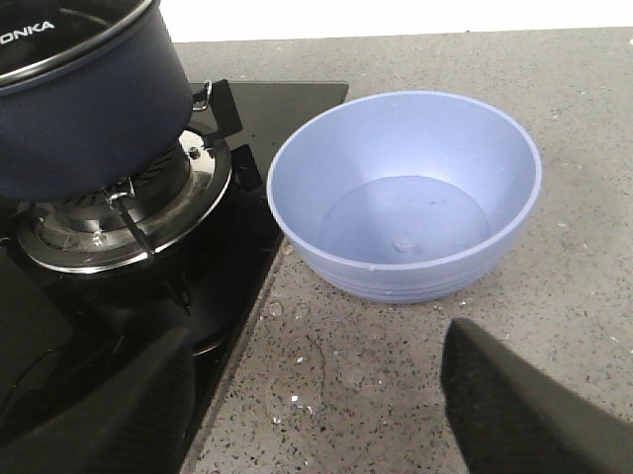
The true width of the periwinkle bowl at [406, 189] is 13.5 centimetres.
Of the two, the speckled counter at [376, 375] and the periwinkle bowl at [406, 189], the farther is the periwinkle bowl.
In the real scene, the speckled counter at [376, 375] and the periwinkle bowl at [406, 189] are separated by 13.3 centimetres, point to point.
